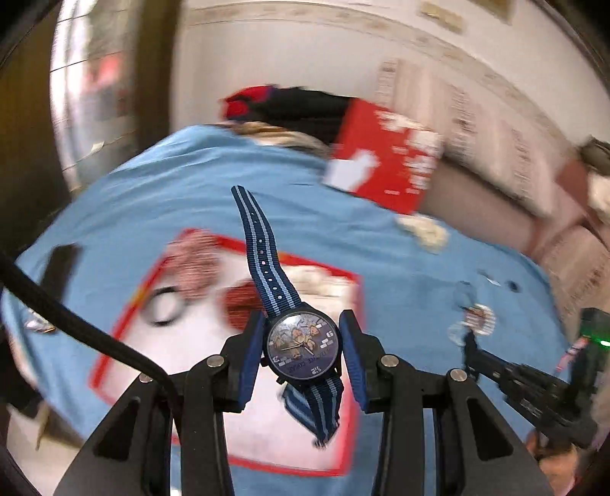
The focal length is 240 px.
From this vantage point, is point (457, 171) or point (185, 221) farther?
point (457, 171)

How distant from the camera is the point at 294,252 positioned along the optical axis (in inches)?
14.57

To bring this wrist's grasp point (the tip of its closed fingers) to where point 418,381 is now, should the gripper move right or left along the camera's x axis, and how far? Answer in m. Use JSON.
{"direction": "right", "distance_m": 0.037}

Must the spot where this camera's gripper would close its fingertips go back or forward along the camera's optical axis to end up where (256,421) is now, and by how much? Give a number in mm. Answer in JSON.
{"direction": "forward", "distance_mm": 60}

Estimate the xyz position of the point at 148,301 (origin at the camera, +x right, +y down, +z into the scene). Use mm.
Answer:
(-195, 58, 245)

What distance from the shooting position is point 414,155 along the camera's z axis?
48.5cm

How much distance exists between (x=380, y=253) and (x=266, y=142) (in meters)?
0.454

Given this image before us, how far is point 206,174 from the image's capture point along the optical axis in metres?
0.483

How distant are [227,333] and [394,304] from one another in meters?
0.249

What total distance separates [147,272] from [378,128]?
0.548 meters

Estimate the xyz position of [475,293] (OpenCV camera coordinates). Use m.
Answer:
(0.377, 0.084, 0.407)

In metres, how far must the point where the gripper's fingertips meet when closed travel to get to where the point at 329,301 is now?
0.145

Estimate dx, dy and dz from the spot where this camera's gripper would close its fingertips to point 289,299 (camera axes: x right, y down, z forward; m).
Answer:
(-0.007, -0.013, -0.017)

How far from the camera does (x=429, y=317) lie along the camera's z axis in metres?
0.341

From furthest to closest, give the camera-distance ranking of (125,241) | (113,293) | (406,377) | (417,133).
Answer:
(417,133), (125,241), (113,293), (406,377)

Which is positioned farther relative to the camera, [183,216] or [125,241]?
[183,216]

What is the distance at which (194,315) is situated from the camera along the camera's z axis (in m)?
0.254

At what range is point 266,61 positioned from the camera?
0.699 meters

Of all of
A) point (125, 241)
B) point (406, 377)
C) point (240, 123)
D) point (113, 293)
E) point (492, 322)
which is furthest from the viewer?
point (240, 123)

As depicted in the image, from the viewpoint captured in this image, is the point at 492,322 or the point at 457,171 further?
the point at 457,171

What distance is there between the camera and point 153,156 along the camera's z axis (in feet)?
1.578

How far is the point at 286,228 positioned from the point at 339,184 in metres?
0.221

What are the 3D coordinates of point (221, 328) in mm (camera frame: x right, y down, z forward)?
(-95, 85, 252)

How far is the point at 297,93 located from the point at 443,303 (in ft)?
2.481

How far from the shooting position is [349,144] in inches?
19.78

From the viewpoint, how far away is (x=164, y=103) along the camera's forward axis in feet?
2.489

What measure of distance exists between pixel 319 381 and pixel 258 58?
1.064 m
